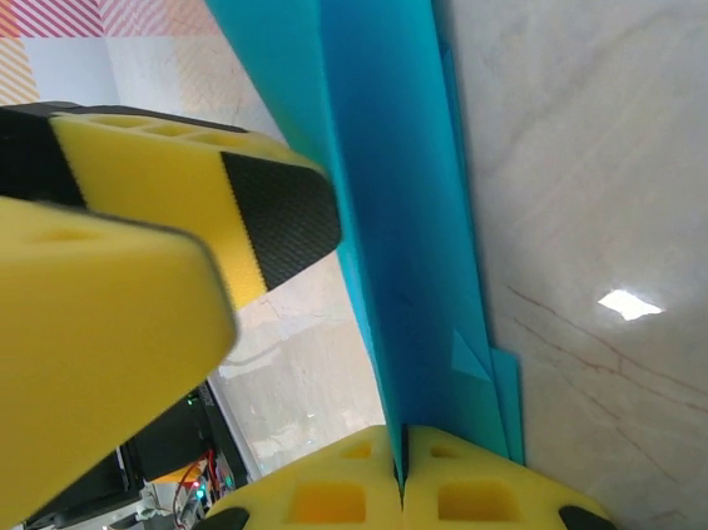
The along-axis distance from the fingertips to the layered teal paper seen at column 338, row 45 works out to 13 mm.
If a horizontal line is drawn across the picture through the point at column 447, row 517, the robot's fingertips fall above it.
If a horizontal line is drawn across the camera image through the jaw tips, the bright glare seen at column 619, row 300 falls above it.
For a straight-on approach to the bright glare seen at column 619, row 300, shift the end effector 23 mm right and 46 mm up.
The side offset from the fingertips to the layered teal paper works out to 10 mm left.
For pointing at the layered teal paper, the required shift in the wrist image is up.
